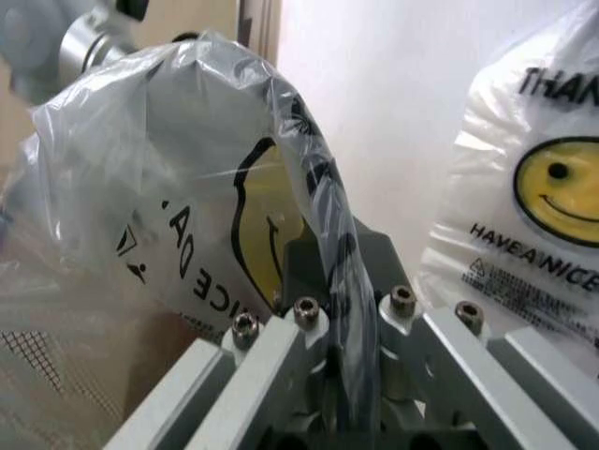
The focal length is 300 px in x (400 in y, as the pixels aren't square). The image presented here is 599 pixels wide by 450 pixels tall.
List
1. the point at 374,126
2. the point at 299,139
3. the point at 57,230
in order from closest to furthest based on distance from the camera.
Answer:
the point at 299,139 → the point at 57,230 → the point at 374,126

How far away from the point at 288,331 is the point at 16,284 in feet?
0.530

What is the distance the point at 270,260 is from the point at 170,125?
65 millimetres

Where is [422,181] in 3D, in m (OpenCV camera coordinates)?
(0.211, -0.056, 0.511)

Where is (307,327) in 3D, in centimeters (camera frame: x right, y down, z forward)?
(0.3, 2.2, 8.7)

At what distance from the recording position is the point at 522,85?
364mm

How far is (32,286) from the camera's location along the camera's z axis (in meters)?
0.153

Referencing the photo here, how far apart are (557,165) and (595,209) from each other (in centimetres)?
4.9

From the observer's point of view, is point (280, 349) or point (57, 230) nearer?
point (280, 349)

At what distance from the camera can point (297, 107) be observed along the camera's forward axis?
10.7 centimetres

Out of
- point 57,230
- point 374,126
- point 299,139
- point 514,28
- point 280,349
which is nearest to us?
point 280,349

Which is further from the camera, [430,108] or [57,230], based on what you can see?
[430,108]

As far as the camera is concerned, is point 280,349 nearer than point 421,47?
Yes

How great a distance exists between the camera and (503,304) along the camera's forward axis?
1.266 ft

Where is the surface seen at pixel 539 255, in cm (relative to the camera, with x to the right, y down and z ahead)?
(28.5, 2.6, 35.3)

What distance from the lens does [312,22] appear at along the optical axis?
0.773 metres

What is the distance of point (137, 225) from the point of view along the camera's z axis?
5.73 inches

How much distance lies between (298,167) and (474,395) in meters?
0.069

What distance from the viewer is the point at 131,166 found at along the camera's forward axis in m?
0.140

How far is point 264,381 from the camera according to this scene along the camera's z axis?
6.5 cm

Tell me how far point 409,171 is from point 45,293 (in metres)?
0.510

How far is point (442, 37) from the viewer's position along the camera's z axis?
0.481 metres

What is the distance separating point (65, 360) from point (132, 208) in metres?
0.078
